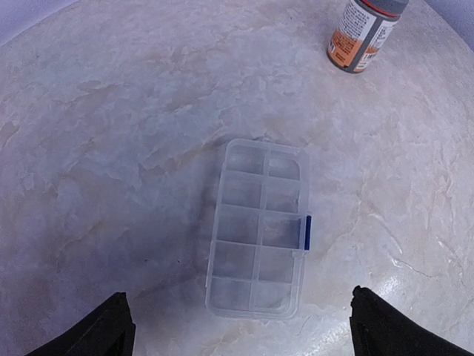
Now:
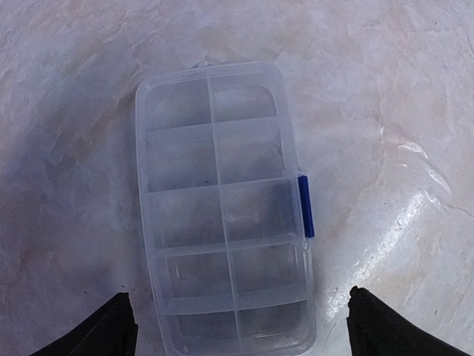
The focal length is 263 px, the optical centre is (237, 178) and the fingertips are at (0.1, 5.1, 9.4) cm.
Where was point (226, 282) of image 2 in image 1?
[250, 268]
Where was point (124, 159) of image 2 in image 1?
[202, 181]
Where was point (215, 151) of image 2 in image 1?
[262, 192]
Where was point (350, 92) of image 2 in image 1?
[345, 176]
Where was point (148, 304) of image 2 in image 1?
[194, 276]
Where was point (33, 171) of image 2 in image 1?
[126, 168]
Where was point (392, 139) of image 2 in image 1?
[365, 209]
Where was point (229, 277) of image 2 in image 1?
[252, 265]
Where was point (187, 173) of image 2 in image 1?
[240, 200]
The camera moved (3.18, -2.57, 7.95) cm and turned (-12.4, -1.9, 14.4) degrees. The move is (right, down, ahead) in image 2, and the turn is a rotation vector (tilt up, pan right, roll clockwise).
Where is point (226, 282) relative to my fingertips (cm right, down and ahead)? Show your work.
Same point in image 1: (250, 268)
Lens distortion: small
Without the rotation = (250, 268) rotated by (12.4, 1.9, -14.4) degrees = (272, 202)
Shift in y = 202 - 282 = -80 px
Pixels from centre = 202 - 178 = 24 px
Depth = (focal length × move down - pixels from centre × move ahead) / shift = (263 × (-2.57) - 24 × 7.95) / (-80) = (-675.91 - 190.8) / (-80) = -866.71 / (-80) = 10.8 cm
Right of the camera ≈ -0.5 cm
Down from the camera ≈ 4.5 cm
From the fingertips = (right, down, depth) - fingertips = (-0.5, 4.5, 10.8) - (0.1, 5.1, 9.4) = (-0.6, -0.6, 1.4) cm
Would closing now pinch that exact spot? maybe
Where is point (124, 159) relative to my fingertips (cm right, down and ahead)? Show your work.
Same point in image 1: (202, 181)
Lens distortion: too large to triangulate
Depth ≈ 12.4 cm
Right of the camera ≈ -5.7 cm
Down from the camera ≈ -1.0 cm
From the fingertips = (right, down, depth) - fingertips = (-5.7, -1.0, 12.4) - (0.1, 5.1, 9.4) = (-5.8, -6.1, 3.0) cm
Would closing now pinch that exact spot? no
